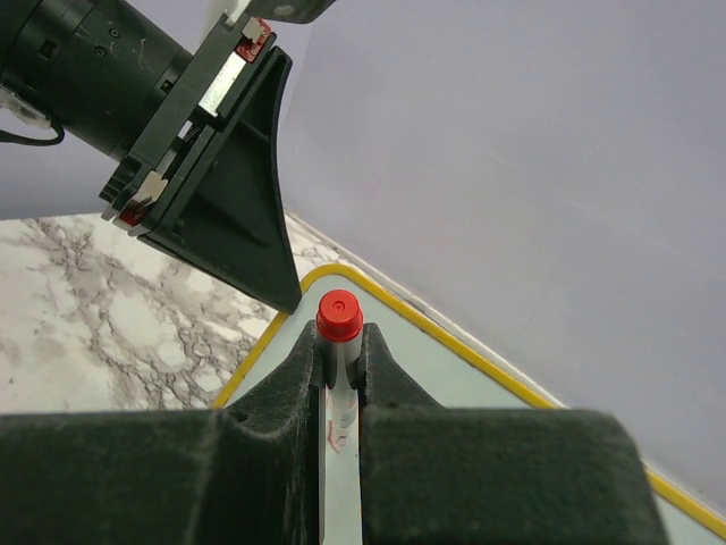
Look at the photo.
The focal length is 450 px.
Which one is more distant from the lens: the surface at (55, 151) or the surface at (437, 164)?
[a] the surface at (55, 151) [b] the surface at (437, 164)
b
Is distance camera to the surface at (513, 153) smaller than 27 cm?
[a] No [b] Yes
a
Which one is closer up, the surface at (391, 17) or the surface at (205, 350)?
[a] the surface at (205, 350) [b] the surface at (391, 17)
a
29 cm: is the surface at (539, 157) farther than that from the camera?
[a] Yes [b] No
a
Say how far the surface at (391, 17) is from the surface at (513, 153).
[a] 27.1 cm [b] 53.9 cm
a
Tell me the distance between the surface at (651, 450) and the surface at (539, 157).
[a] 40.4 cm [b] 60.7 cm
a
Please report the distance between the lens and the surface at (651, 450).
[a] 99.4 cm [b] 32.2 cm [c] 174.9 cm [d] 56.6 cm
d
